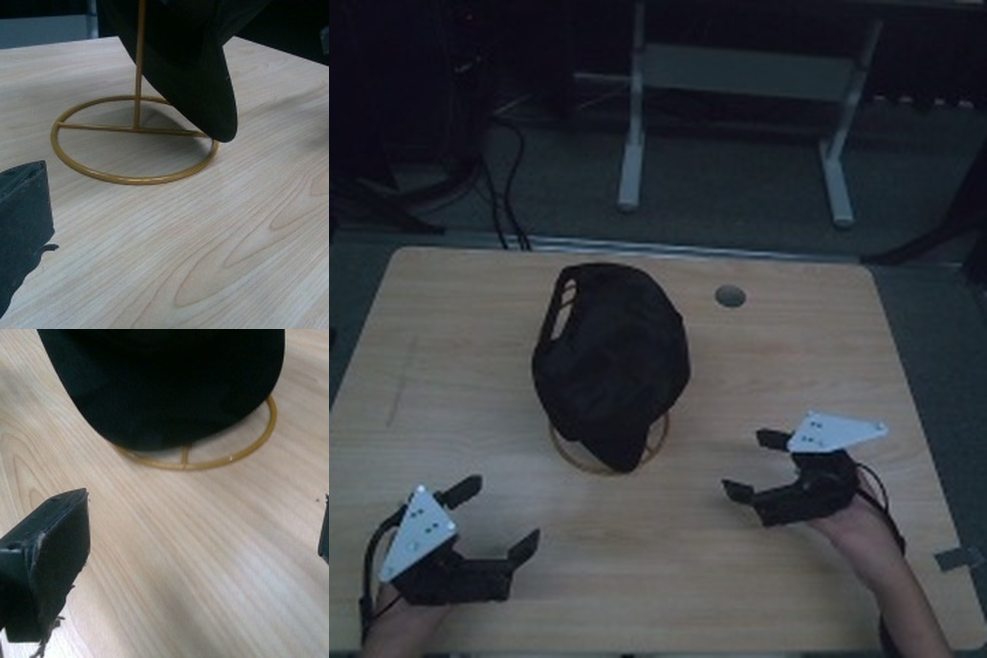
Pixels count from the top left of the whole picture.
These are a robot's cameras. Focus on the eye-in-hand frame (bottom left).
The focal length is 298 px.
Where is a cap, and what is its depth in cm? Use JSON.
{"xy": [166, 376], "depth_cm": 21.2}
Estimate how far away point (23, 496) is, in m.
0.228
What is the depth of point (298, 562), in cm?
17.9
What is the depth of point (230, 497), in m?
0.214
